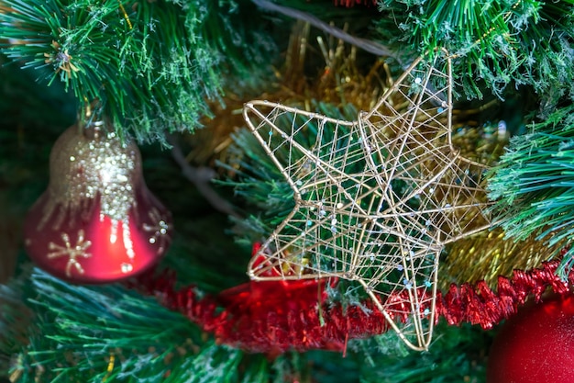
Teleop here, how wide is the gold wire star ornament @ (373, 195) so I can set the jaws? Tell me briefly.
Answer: About 9.8 cm.
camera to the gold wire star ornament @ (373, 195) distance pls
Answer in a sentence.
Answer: That's 31.5 cm.
